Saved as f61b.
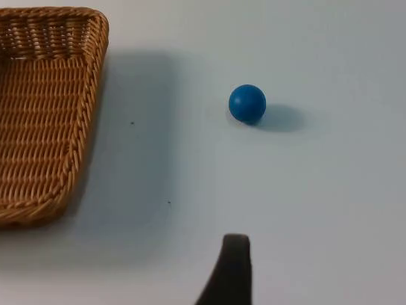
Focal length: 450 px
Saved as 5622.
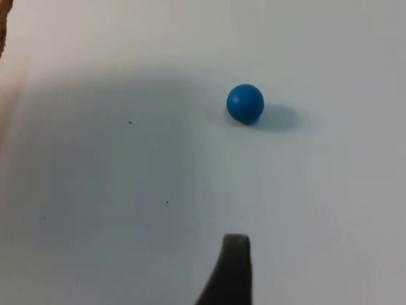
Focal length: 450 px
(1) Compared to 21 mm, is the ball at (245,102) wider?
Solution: yes
